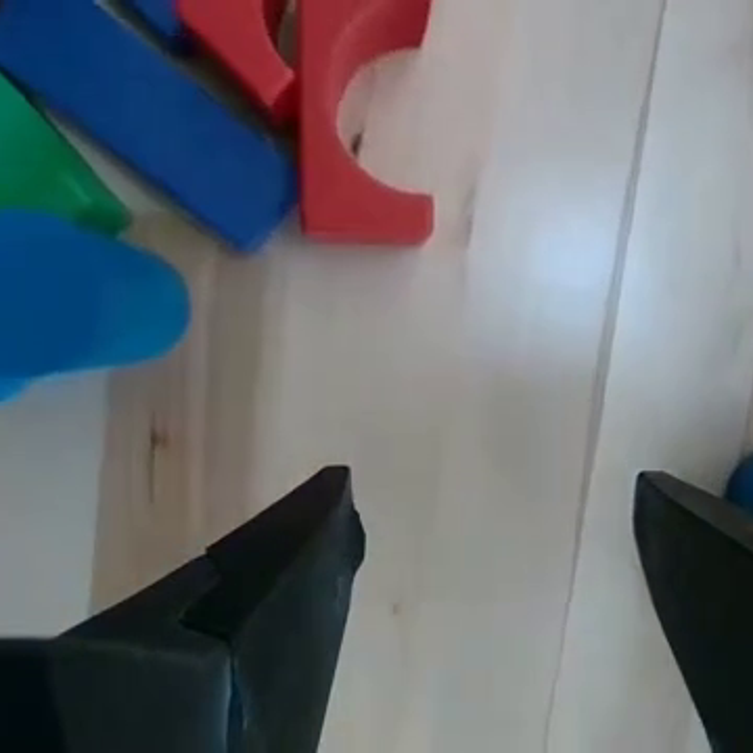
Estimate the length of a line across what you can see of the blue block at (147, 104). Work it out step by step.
True size ~ 2.4 cm
Edges: (112, 152), (175, 68)
Size in pixels = sqrt((175 - 112)**2 + (152 - 68)**2) = 105 px
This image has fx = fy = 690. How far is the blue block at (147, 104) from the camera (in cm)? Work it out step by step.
Distance from the camera = focal length * true size / size in pixels = 690 * 2.4 / 105 = 15.8 cm
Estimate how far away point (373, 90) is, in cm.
17.7
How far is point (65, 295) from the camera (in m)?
0.12
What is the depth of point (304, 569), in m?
0.08
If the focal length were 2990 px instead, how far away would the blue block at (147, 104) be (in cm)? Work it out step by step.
Distance from the camera = focal length * true size / size in pixels = 2990 * 2.4 / 105 = 68.3 cm
